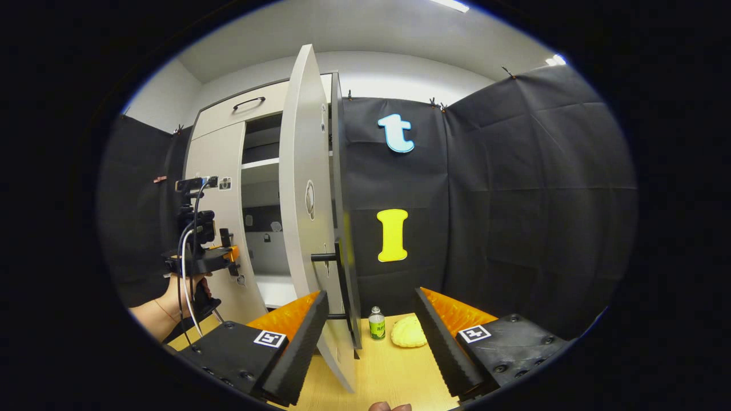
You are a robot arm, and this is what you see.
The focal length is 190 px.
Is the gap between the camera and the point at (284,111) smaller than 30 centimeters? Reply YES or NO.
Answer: YES
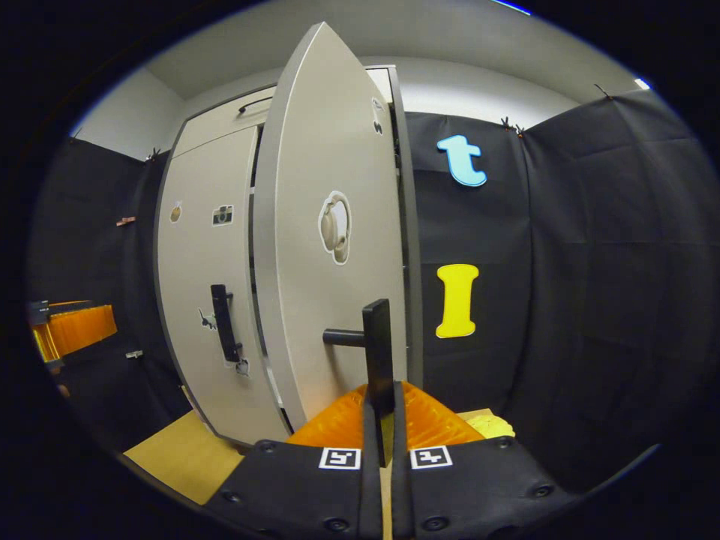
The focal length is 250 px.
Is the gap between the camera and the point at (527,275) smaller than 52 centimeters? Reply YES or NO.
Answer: NO
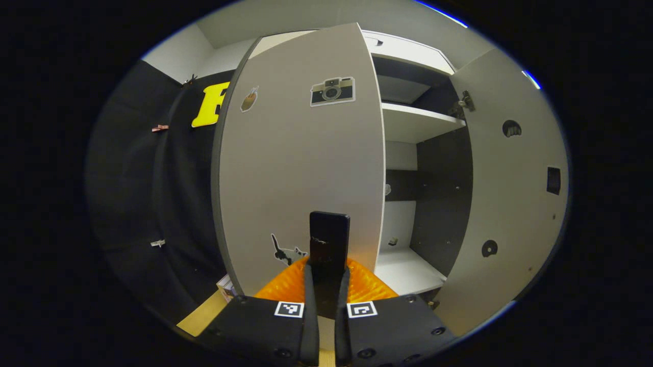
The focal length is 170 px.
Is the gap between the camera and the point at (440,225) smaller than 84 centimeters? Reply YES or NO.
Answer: YES
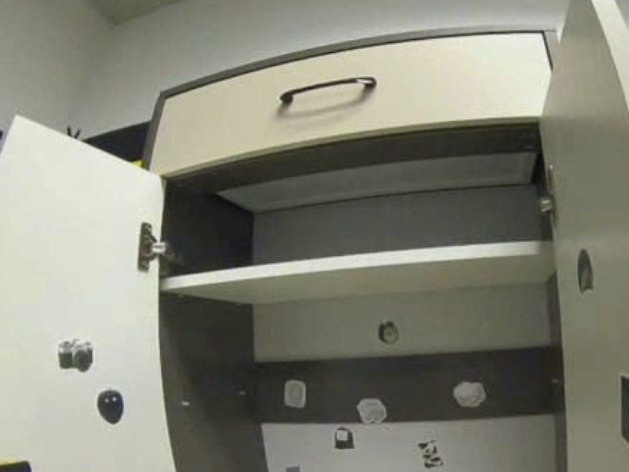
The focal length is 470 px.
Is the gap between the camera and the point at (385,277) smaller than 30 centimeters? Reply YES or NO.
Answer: NO
